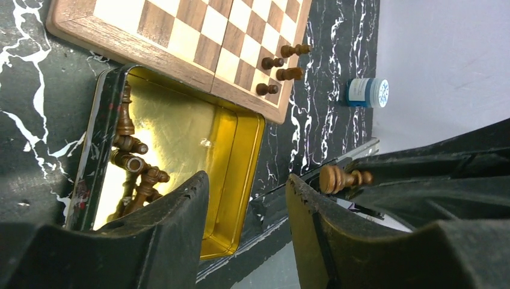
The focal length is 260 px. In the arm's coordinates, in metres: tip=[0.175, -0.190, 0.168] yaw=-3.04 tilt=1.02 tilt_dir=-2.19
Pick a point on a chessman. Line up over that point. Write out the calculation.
Chessman: pixel (293, 73)
Going straight down, the gripper lands at: (143, 148)
Gap right in the image ≈ 0.195 m
Gap up in the image ≈ 0.079 m
Image right, in the arm's axes = (cos(yaw), sin(yaw)) = (cos(-3.04), sin(-3.04)) = (-0.995, -0.101)
Image up, in the arm's axes = (-sin(yaw), cos(yaw)) = (0.101, -0.995)
Move = gap right × image right + gap up × image up = 0.195 × (-0.995, -0.101) + 0.079 × (0.101, -0.995) = (-0.186, -0.098) m
Goal = tip + move = (0.175, -0.190) + (-0.186, -0.098) = (-0.011, -0.288) m
Length of the move = √((-0.186)² + (-0.098)²) = 0.210 m
Lined up already (within 0.02 m)? 0.210 ≥ 0.02, so no
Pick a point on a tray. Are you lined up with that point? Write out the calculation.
Tray: pixel (199, 132)
Going straight down, the gripper lands at: (143, 148)
Gap right in the image ≈ 0.078 m
Gap up in the image ≈ 0.007 m
Image right, in the arm's axes = (cos(yaw), sin(yaw)) = (cos(-3.04), sin(-3.04)) = (-0.995, -0.101)
Image up, in the arm's axes = (-sin(yaw), cos(yaw)) = (0.101, -0.995)
Move = gap right × image right + gap up × image up = 0.078 × (-0.995, -0.101) + 0.007 × (0.101, -0.995) = (-0.077, -0.015) m
Goal = tip + move = (0.175, -0.190) + (-0.077, -0.015) = (0.098, -0.205) m
Length of the move = √((-0.077)² + (-0.015)²) = 0.078 m
Lined up (within 0.02 m)? 0.078 ≥ 0.02, so no
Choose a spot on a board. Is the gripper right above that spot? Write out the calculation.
Board: pixel (204, 40)
Going straight down, the gripper lands at: (143, 148)
Gap right in the image ≈ 0.071 m
Gap up in the image ≈ 0.104 m
Image right, in the arm's axes = (cos(yaw), sin(yaw)) = (cos(-3.04), sin(-3.04)) = (-0.995, -0.101)
Image up, in the arm's axes = (-sin(yaw), cos(yaw)) = (0.101, -0.995)
Move = gap right × image right + gap up × image up = 0.071 × (-0.995, -0.101) + 0.104 × (0.101, -0.995) = (-0.060, -0.111) m
Goal = tip + move = (0.175, -0.190) + (-0.060, -0.111) = (0.115, -0.301) m
Length of the move = √((-0.060)² + (-0.111)²) = 0.126 m
Lined up (within 0.02 m)? 0.126 ≥ 0.02, so no
